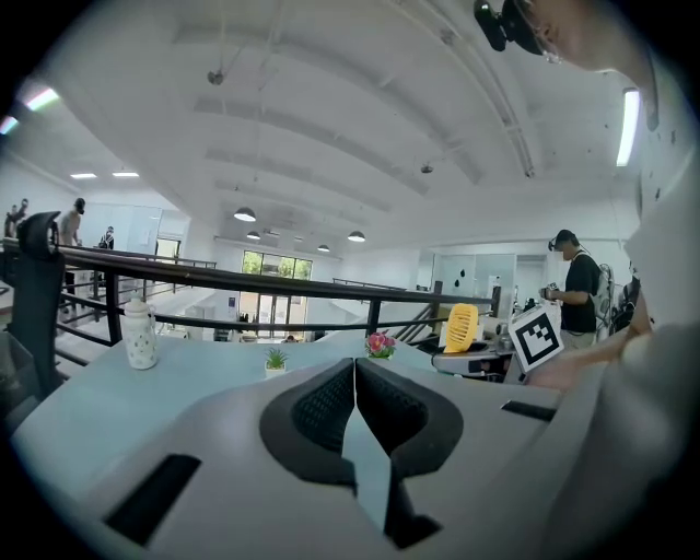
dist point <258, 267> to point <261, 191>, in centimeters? Just about 276.3 cm.
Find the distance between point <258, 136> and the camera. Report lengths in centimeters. Looks like 239.6 cm.
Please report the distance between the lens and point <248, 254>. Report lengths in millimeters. 5591 mm or so.
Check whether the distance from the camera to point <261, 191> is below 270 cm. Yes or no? No
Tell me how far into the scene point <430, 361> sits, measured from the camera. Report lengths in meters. Looks like 0.635 m.
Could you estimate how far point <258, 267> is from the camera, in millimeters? 5720 mm, roughly.
